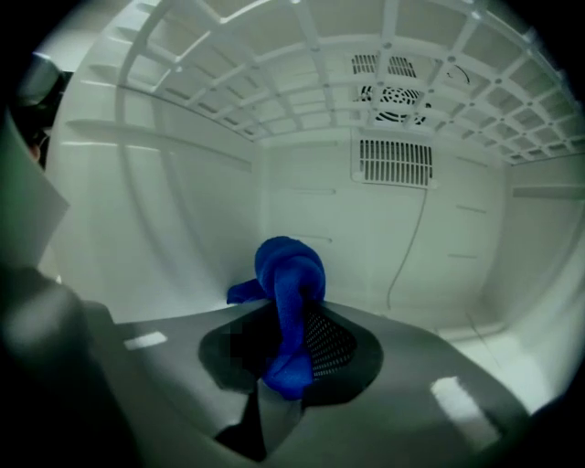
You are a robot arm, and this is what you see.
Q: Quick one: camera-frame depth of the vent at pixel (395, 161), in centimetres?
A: 12.8
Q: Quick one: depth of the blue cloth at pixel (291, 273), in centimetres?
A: 9.4
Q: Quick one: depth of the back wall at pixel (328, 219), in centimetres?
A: 16.7
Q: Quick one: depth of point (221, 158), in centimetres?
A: 12.3
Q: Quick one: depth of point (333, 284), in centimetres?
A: 17.7
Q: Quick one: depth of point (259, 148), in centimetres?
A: 17.3
